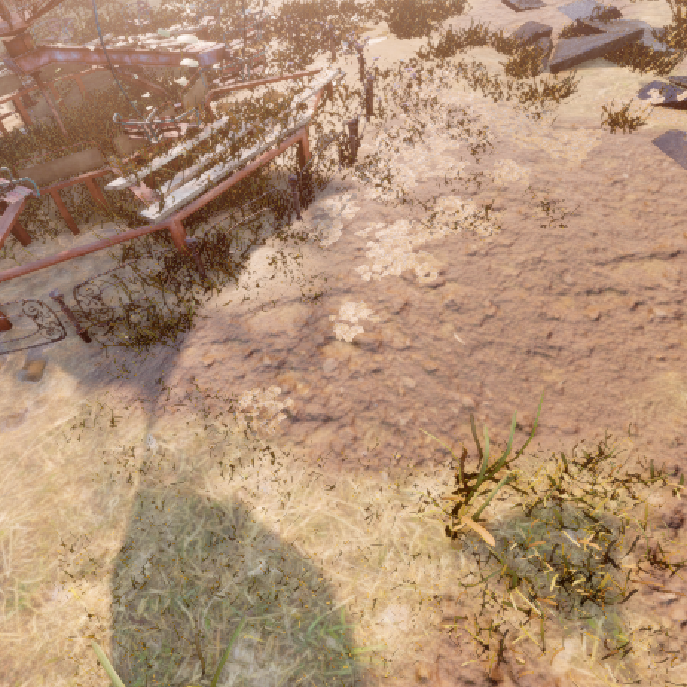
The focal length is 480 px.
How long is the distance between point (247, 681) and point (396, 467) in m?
2.45

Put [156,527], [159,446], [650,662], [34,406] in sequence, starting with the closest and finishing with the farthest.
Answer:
[650,662] → [156,527] → [159,446] → [34,406]

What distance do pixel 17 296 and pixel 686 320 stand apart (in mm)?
9974

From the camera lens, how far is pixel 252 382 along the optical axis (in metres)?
5.88

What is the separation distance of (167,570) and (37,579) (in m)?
1.37

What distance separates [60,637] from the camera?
12.8 feet

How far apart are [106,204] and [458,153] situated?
6.50m

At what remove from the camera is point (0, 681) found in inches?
144

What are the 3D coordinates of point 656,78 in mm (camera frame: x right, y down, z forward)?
(6429, -5426, 11247)

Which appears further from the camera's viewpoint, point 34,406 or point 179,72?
point 179,72

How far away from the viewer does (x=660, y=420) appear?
5.41m

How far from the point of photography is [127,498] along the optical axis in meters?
4.79

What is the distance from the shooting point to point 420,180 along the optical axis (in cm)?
870

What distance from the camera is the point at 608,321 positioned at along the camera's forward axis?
21.2 feet

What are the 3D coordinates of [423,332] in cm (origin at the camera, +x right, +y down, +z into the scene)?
(97, -10, 619)

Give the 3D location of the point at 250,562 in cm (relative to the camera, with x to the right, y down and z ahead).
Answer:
(-90, 211, 430)

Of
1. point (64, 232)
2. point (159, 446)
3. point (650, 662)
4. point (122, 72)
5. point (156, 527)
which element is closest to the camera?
point (650, 662)

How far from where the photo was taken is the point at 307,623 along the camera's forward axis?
154 inches

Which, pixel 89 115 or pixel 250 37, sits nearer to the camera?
pixel 250 37

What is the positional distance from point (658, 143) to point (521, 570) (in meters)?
8.39

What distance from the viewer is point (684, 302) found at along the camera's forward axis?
21.7 feet

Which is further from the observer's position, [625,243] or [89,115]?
[89,115]

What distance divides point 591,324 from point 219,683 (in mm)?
5854
